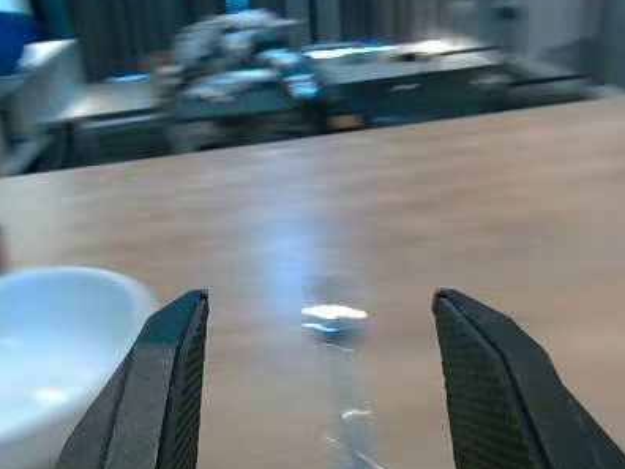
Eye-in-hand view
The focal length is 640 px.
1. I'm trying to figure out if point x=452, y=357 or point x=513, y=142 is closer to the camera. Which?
point x=452, y=357
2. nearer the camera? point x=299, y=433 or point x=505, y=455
point x=505, y=455
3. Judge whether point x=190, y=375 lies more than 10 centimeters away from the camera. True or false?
False
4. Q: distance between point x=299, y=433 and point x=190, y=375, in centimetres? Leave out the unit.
24.3
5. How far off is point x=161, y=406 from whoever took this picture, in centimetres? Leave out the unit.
7.3
